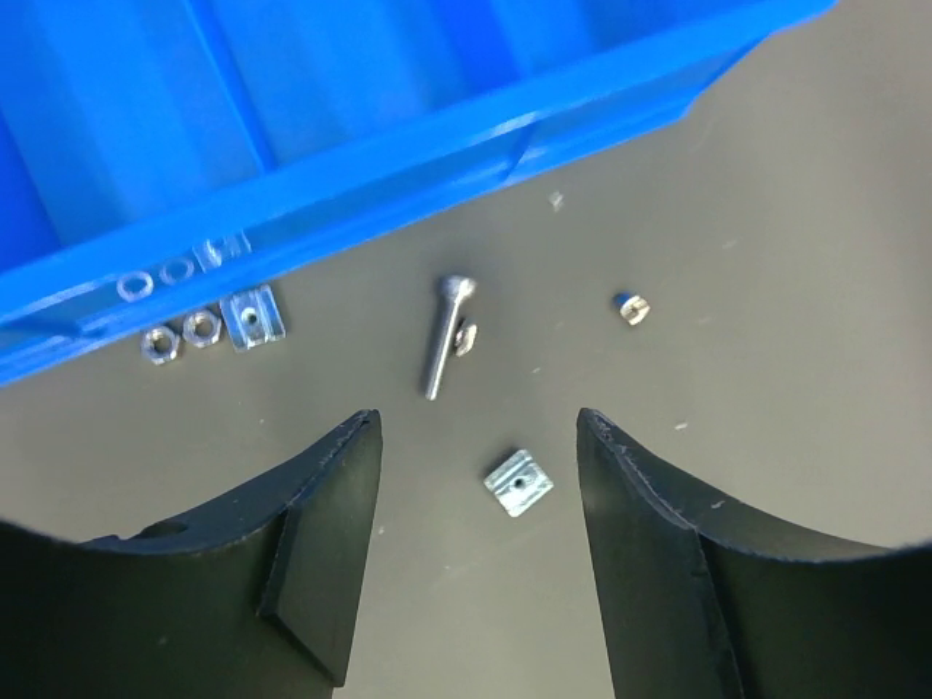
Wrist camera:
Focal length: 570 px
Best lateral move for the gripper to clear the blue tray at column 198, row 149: right.
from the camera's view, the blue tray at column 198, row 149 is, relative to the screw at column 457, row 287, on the left.
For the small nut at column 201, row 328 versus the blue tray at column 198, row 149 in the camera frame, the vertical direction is down.
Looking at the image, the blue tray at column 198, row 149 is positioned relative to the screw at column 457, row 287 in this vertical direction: up.
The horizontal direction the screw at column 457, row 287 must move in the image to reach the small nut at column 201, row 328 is left.
